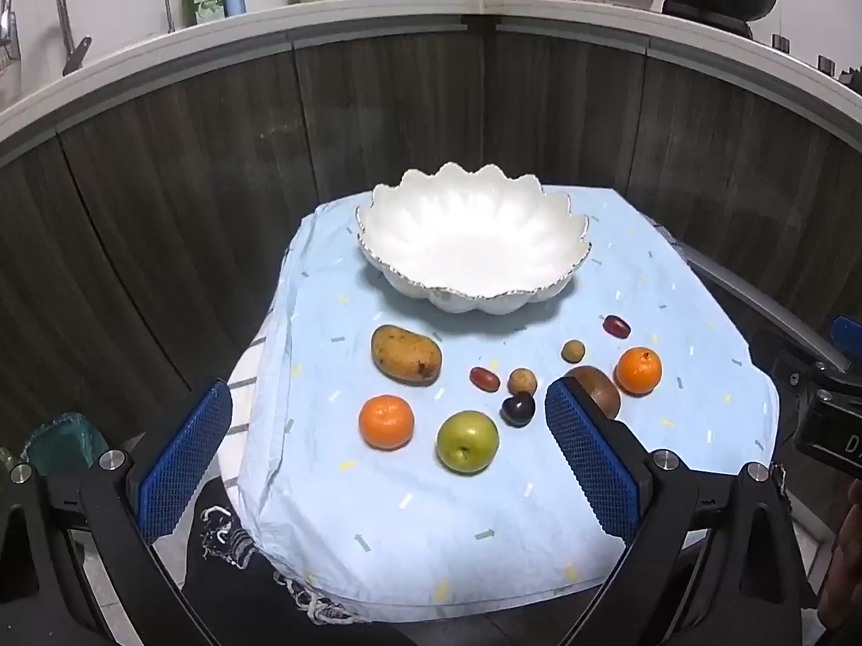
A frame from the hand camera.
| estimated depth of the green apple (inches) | 10 |
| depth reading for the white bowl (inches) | 20 |
